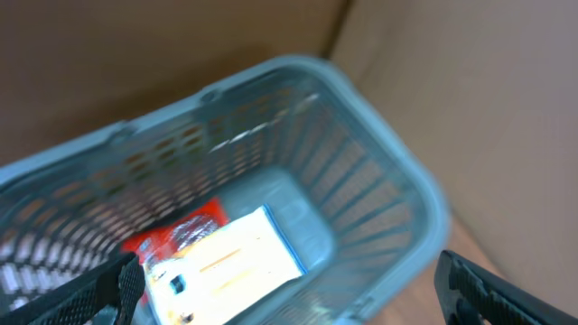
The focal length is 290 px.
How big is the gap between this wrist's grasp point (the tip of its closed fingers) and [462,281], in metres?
0.05

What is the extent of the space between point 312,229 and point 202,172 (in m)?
0.23

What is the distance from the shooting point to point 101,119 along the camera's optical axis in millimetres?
390

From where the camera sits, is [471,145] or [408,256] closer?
[408,256]

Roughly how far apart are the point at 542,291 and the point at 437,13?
0.56 m

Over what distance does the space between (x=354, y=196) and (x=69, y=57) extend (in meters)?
0.39

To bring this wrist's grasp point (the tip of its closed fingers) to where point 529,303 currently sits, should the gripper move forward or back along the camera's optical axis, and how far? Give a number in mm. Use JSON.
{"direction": "back", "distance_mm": 34}

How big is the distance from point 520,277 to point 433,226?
44.0 centimetres

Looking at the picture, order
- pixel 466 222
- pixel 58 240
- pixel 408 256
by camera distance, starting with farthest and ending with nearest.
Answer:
1. pixel 466 222
2. pixel 58 240
3. pixel 408 256

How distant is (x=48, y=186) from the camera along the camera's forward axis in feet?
0.93

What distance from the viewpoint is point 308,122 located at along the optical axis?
451 mm

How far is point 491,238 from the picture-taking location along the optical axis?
608 mm

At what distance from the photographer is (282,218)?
0.54 metres

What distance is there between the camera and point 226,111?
36.2 cm

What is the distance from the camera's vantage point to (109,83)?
0.35 meters

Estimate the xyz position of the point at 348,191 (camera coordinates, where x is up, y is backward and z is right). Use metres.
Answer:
(-0.044, -0.455, 0.090)

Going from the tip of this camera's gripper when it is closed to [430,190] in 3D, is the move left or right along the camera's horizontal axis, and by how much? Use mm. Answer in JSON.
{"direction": "right", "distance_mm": 165}

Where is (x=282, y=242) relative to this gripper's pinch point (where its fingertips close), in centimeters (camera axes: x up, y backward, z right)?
(-10.7, -42.5, -1.3)

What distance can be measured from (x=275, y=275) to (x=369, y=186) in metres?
0.22

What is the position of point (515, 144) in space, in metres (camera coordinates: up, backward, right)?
(0.030, -0.484, 0.376)

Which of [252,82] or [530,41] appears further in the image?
[530,41]

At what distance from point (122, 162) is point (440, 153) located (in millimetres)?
586

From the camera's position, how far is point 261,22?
0.42 meters

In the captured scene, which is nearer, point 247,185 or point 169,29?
point 169,29

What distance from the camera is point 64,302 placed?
0.212 ft

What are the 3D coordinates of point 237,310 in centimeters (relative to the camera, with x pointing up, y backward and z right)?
(-23.0, -45.6, -8.1)

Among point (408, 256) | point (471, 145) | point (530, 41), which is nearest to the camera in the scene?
point (408, 256)
